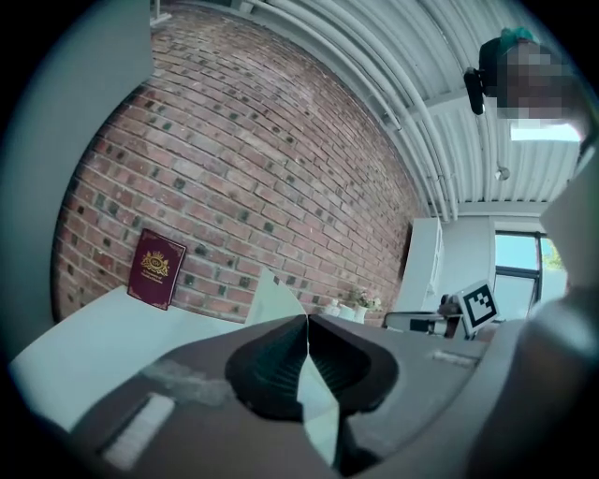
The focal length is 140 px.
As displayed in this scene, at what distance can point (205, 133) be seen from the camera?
1.266 feet

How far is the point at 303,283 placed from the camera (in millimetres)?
653

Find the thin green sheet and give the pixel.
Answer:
[271, 301]

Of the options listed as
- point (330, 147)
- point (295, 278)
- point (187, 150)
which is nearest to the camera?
point (187, 150)

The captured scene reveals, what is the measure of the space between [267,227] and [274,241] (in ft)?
0.213

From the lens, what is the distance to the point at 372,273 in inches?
37.90

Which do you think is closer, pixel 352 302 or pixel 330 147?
pixel 330 147

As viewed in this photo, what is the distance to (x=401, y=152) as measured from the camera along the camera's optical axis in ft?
3.996

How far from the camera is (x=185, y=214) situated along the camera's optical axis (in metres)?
0.390

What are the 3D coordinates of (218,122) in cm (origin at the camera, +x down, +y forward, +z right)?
(-47.5, 40.2, -33.3)

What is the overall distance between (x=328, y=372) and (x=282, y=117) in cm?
83.5

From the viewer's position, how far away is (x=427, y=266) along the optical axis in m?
1.001

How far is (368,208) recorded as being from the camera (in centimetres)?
88.9

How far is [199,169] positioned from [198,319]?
0.521 meters

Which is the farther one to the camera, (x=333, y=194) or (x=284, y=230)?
(x=333, y=194)

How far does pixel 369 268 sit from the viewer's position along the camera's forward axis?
93.1cm

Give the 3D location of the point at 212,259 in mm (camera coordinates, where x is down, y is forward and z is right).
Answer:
(59, 448, -320)

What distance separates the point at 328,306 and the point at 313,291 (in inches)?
4.21
